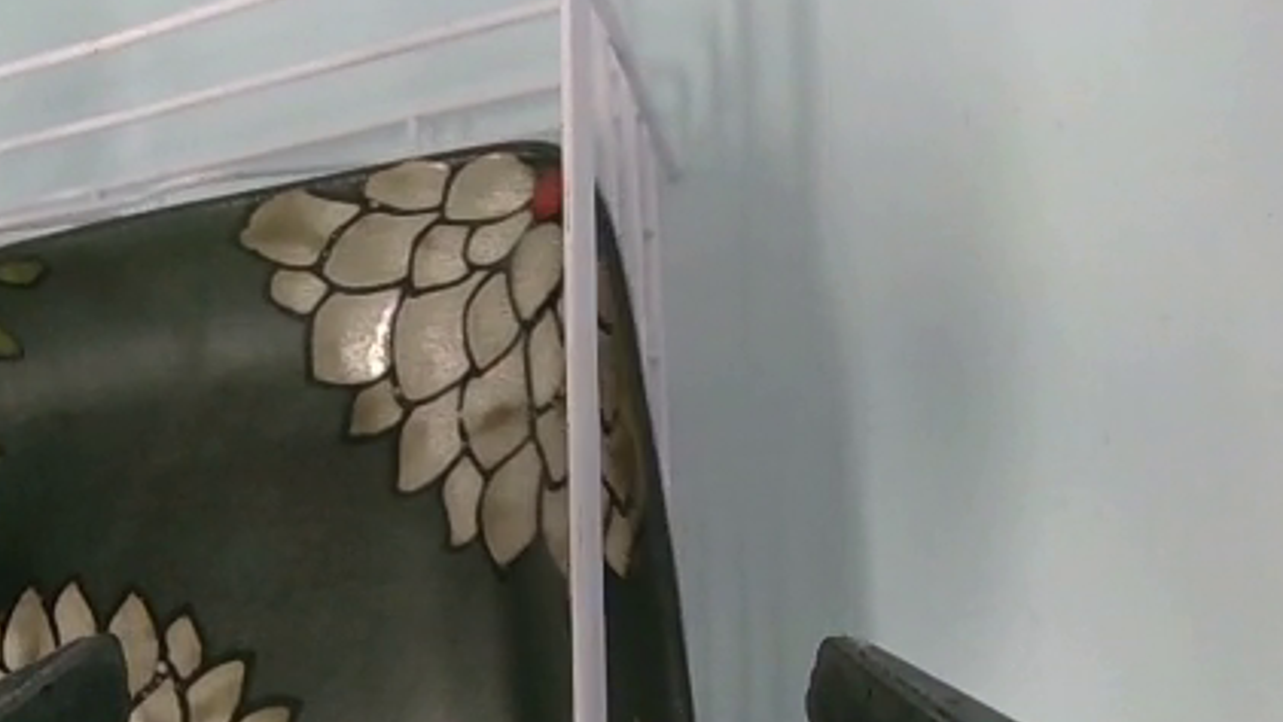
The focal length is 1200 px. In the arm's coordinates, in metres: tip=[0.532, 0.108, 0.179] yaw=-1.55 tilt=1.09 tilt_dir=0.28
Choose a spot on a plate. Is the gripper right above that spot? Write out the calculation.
Plate: at (251, 488)
Where the gripper would land: (653, 654)
Offset right in the image ≈ -0.082 m
Offset up in the image ≈ 0.034 m
Image right, in the arm's axes = (cos(yaw), sin(yaw)) = (cos(-1.55), sin(-1.55)) = (0.021, -1.000)
Image up, in the arm's axes = (-sin(yaw), cos(yaw)) = (1.000, 0.021)
Move = offset right · image right + offset up · image up = -0.082 · (0.021, -1.000) + 0.034 · (1.000, 0.021) = (0.032, 0.083) m
Target = tip + move = (0.532, 0.108) + (0.032, 0.083) = (0.564, 0.191) m
Distance to move = √(0.032² + 0.083²) = 0.089 m
Lined up (within 0.02 m)? 0.089 ≥ 0.02, so no
